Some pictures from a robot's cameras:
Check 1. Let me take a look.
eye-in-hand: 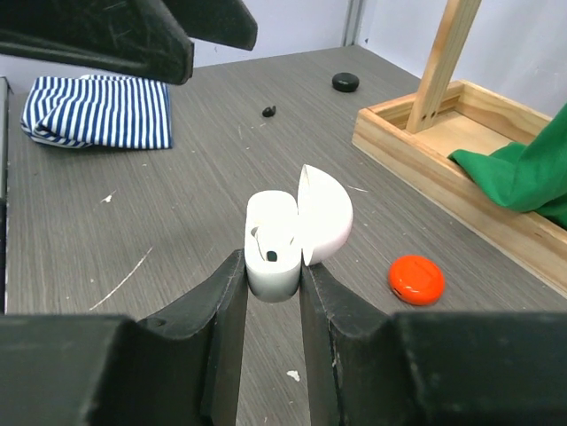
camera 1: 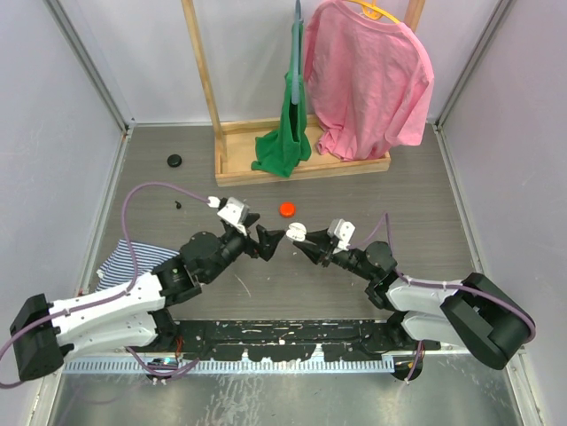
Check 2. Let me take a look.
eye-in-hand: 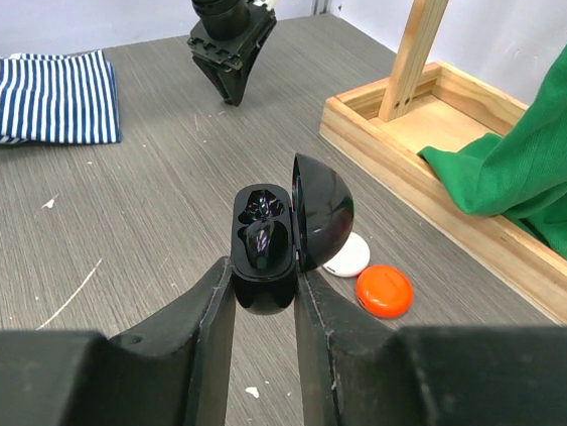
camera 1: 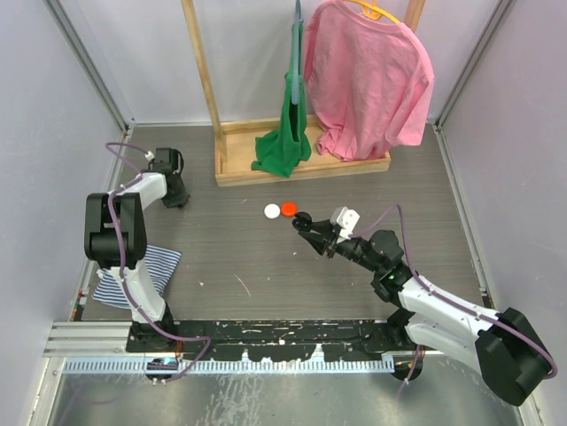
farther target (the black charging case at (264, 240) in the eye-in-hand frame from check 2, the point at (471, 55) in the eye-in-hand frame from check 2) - the point at (471, 55) in the eye-in-hand frame from check 2
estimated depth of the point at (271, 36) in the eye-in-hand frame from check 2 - 28.1 in
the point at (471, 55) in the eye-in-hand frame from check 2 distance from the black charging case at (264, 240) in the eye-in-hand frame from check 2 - 25.6 in
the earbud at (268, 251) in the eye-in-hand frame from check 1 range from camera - 4.9 in
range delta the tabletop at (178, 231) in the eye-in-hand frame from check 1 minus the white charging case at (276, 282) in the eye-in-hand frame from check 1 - 9.6 in
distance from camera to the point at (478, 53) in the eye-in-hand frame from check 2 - 24.5 in
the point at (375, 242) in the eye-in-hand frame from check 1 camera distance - 14.4 in
